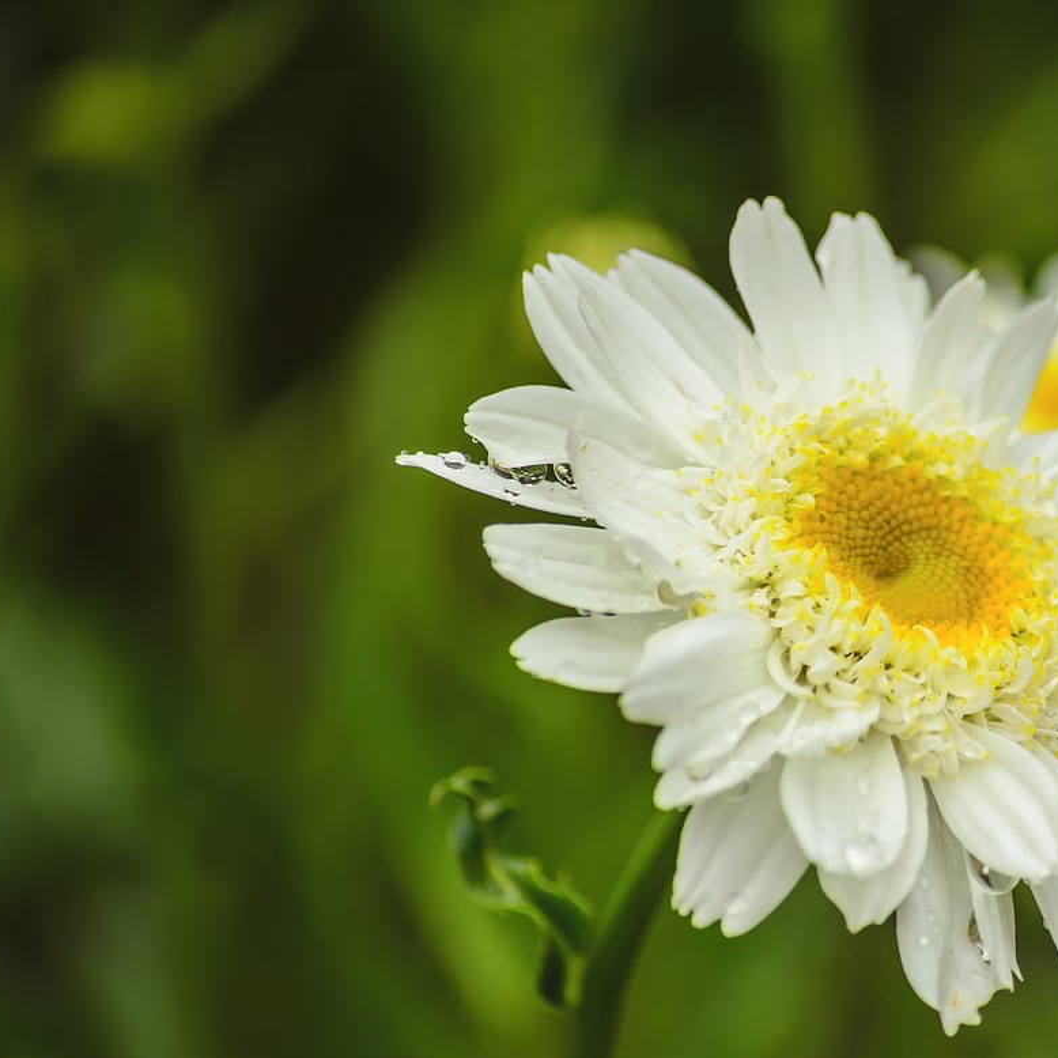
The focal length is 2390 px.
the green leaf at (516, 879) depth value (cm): 17.5
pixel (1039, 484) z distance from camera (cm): 19.3
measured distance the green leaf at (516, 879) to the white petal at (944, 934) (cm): 3.2
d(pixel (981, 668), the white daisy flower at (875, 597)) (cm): 1.1
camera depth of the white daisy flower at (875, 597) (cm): 18.4
